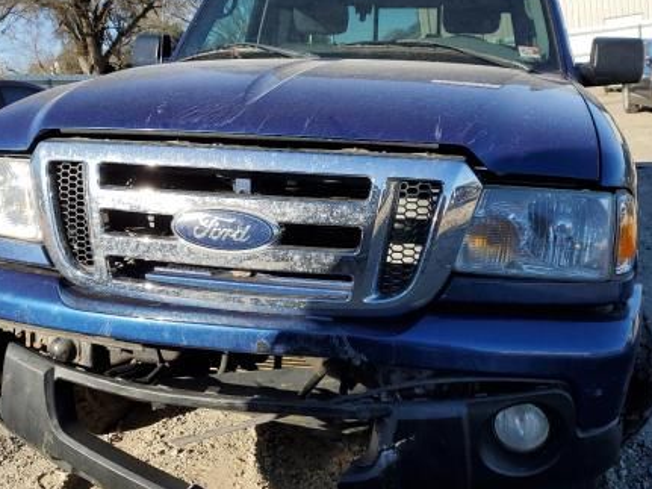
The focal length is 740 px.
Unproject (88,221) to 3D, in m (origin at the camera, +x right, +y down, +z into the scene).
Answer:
(-0.64, -0.06, 1.97)

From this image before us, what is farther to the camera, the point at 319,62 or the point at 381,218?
the point at 319,62

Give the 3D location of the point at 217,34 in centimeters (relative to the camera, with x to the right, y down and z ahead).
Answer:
(-51, -99, 348)

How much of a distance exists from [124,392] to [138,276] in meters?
0.31

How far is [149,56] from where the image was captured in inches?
140

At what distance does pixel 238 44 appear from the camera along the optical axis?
318 cm

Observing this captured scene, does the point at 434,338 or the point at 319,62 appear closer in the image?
the point at 434,338

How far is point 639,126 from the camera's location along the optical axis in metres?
14.5

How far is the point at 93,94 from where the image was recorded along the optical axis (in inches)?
86.5

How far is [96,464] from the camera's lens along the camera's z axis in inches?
77.0

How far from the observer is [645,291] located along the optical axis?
15.2 feet

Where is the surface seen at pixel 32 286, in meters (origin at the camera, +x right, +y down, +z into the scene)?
(-0.81, 0.12, 2.01)

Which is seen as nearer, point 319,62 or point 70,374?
point 70,374

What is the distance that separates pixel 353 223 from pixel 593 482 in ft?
2.90

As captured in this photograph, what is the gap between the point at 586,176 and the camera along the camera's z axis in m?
1.81

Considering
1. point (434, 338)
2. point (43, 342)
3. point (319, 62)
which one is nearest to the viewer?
point (434, 338)

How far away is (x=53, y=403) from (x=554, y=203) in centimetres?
143

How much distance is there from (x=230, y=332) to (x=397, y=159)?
0.58 meters

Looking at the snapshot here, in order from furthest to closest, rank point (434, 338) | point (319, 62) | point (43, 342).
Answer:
point (319, 62) → point (43, 342) → point (434, 338)

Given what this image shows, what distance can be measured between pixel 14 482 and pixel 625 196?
2.47 metres

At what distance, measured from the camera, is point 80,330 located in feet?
6.30

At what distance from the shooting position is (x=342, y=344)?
1.76m

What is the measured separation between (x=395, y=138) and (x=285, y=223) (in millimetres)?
337
